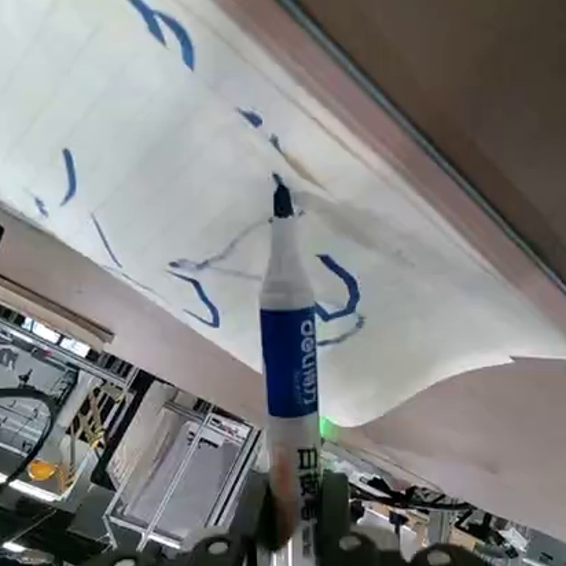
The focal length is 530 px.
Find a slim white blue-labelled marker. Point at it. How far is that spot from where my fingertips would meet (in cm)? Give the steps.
Where the fingertips would meet: at (301, 495), depth ≈ 15.6 cm
Slim white blue-labelled marker: at (287, 293), depth ≈ 11.8 cm
Forward = object depth − fingertip depth = 11.8 − 15.6 = -3.8 cm
Right of the fingertips ≈ -0.1 cm
Down from the fingertips ≈ -5.8 cm
Distance = √(forward² + right² + down²) = √((-3.8)² + (-0.1)² + (-5.8)²) = 6.9 cm
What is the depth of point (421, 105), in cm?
10.0
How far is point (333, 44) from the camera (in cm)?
9.5
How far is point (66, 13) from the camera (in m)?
0.104
